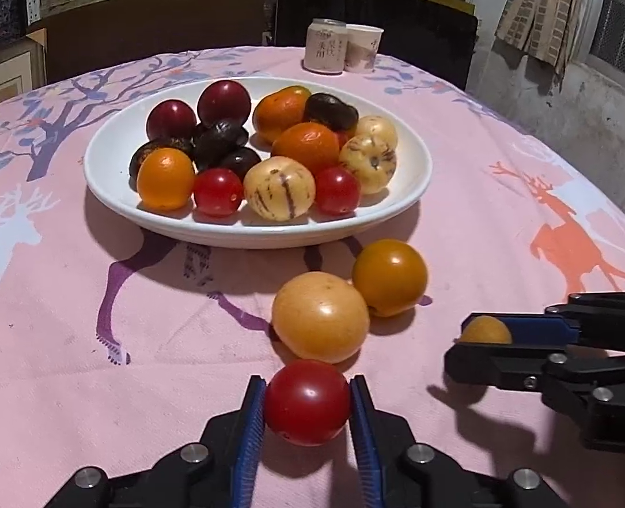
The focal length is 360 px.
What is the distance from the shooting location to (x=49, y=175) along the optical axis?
0.244m

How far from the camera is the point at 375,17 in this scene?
121.5 cm

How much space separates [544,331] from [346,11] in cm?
143.8

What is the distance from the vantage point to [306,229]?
0.541 feet

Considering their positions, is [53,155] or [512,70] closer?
[53,155]

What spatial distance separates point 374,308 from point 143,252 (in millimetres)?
133

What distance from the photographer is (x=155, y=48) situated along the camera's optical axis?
3.461 ft

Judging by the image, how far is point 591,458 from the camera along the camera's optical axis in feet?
0.388

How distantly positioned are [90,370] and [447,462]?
0.485 ft

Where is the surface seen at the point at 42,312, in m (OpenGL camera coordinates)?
(-0.144, -0.026, -0.147)

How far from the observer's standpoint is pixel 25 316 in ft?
0.470

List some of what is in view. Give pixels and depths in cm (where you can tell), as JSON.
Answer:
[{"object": "red tomato", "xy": [306, 402], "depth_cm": 10.1}, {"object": "deeper orange fruit", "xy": [389, 277], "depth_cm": 16.2}, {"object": "paper cup", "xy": [362, 48], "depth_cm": 51.8}, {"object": "pale orange fruit", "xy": [319, 317], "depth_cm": 14.1}, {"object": "can", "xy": [325, 46], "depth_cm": 48.6}, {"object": "white plate", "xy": [402, 197]}]

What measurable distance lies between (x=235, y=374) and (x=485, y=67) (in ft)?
6.294

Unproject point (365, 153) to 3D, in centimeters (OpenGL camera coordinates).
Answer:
(3.4, 6.5, -22.0)

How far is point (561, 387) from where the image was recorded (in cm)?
9.2

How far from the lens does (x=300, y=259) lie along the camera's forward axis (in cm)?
19.6

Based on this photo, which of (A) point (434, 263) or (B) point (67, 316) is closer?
(B) point (67, 316)
